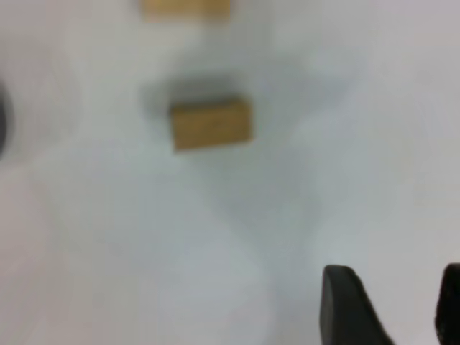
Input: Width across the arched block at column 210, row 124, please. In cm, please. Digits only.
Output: 3.2
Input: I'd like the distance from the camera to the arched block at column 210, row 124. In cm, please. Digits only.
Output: 33.3
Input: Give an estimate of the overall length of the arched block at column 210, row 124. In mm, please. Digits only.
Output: 60
